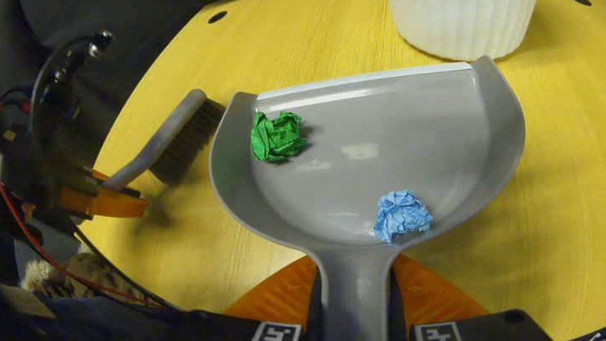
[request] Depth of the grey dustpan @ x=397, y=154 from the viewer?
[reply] about 165 mm
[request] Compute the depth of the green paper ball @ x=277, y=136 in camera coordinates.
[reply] about 193 mm
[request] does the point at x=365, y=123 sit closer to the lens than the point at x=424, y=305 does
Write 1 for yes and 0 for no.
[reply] 0
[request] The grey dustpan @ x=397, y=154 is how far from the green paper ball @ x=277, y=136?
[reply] about 85 mm
